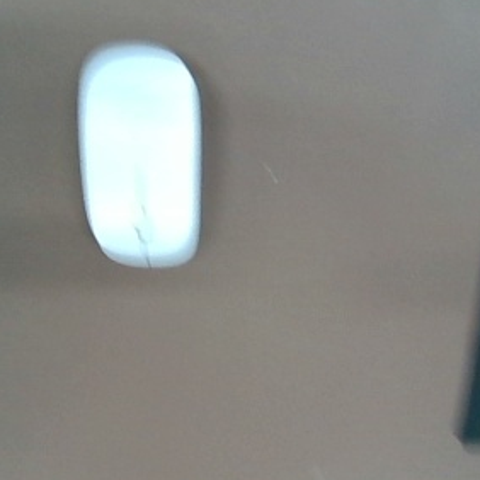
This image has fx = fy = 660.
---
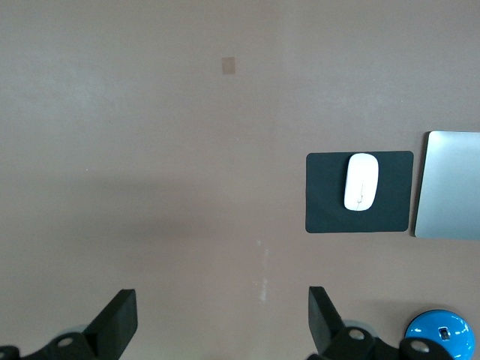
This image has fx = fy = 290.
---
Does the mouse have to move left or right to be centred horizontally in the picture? left
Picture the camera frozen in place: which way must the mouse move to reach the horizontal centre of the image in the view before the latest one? right
